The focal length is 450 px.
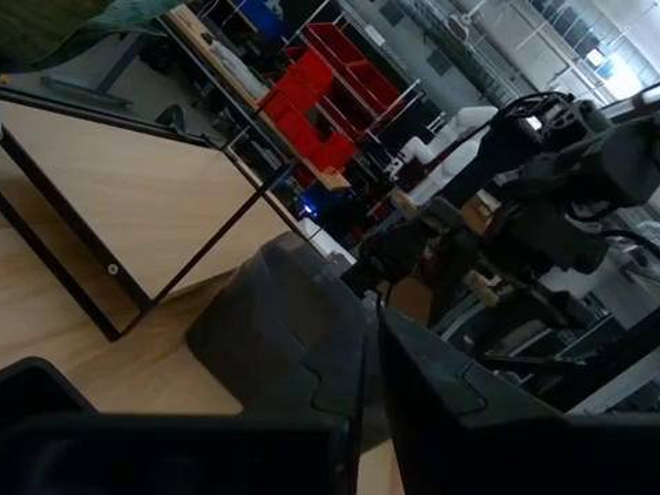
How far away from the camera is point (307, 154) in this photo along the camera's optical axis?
260.7 cm

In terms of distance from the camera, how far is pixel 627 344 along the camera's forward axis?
0.690 meters

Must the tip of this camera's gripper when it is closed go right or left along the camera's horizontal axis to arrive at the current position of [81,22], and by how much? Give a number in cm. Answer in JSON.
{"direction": "left", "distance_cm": 13.1}

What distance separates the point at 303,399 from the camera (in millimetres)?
61

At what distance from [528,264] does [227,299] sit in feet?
0.895

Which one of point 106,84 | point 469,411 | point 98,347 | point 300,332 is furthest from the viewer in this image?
point 106,84

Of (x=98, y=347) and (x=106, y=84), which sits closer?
(x=98, y=347)

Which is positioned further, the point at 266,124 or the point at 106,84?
the point at 106,84

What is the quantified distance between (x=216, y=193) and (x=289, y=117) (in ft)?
6.747

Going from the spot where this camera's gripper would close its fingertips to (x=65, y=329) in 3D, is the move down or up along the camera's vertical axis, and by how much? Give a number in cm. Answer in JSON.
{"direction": "down", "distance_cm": 3.6}

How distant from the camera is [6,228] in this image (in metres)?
0.329

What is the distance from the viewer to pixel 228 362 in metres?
0.390

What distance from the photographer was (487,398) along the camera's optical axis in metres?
0.062

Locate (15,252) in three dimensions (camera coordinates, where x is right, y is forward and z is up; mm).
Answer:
(-226, 319, -4)

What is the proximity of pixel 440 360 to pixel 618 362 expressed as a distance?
2.579ft

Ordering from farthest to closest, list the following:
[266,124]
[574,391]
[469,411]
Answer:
[266,124] > [574,391] > [469,411]

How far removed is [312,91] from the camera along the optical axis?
2493 millimetres

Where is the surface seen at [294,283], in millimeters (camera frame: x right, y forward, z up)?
(-30, 386, -32)

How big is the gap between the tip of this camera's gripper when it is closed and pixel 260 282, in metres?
0.287

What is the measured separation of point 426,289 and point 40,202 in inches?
13.87

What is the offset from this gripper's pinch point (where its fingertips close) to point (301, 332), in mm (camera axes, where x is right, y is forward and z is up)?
(-35, 269, -52)

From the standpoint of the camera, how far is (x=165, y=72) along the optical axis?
143.25 inches

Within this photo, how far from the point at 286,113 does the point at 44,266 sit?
2.335 meters

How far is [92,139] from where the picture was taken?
1.401ft

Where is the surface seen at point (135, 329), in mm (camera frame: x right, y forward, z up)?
(-158, 361, -66)

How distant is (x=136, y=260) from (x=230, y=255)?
0.154m

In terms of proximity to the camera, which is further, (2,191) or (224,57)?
(224,57)
